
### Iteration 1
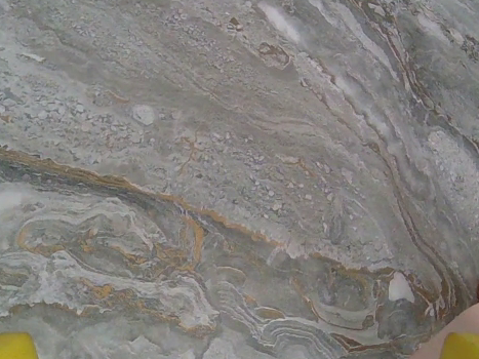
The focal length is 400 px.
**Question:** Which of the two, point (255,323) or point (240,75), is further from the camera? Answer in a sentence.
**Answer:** Looking at point (255,323) and point (240,75), the one further back is point (240,75).

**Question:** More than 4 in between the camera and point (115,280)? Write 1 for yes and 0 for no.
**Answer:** 1

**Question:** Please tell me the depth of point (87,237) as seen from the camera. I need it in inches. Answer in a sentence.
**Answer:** Point (87,237) has a depth from the camera of 6.6 in.


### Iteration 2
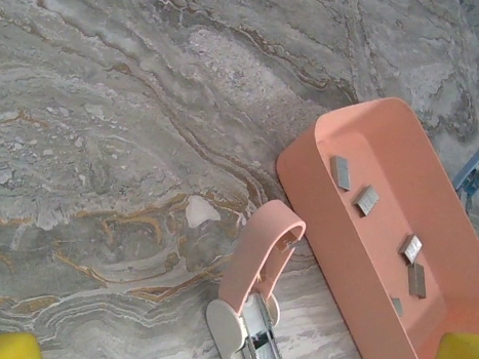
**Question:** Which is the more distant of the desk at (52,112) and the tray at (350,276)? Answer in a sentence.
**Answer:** Between the desk at (52,112) and the tray at (350,276), the greater distance from the camera belongs to the tray.


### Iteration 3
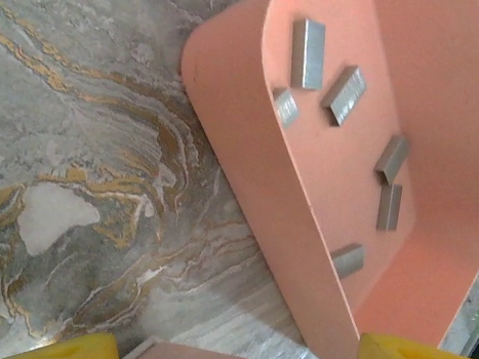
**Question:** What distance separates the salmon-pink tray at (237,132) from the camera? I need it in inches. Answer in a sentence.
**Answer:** The salmon-pink tray at (237,132) has a depth from the camera of 4.8 in.

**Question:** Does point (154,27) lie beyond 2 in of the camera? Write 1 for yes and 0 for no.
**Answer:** 1

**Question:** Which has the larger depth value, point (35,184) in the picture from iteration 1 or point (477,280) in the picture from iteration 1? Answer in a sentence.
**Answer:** Of point (35,184) in the picture from iteration 1 and point (477,280) in the picture from iteration 1, the more remote from the camera is point (477,280) in the picture from iteration 1.

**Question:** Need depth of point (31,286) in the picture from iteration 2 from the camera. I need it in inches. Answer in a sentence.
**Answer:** The estimated depth of point (31,286) in the picture from iteration 2 from the camera is 6.3 in.

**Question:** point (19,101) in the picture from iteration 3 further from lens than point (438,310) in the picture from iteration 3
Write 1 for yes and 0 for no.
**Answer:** 0

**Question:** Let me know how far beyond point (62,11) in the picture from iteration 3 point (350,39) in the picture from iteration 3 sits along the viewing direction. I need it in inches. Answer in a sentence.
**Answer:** Seen from the camera, point (350,39) in the picture from iteration 3 lies further off than point (62,11) in the picture from iteration 3 by about 3.1 in.

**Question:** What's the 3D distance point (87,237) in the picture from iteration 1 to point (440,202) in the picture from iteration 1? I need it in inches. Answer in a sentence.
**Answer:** The straight-line distance between point (87,237) in the picture from iteration 1 and point (440,202) in the picture from iteration 1 is 9.2 in.

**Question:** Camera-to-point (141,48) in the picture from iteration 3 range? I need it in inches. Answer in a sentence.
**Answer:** Point (141,48) in the picture from iteration 3 appears at a camera distance of 4.8 in.

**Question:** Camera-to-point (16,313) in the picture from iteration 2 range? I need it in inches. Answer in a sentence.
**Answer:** From the lens, point (16,313) in the picture from iteration 2 is about 6.1 in away.

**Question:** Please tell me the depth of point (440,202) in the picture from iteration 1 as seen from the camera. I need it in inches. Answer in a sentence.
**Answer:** Point (440,202) in the picture from iteration 1 appears at a camera distance of 11.1 in.

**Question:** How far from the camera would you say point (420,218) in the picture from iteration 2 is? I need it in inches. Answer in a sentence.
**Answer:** The depth of point (420,218) in the picture from iteration 2 is 12.7 in.

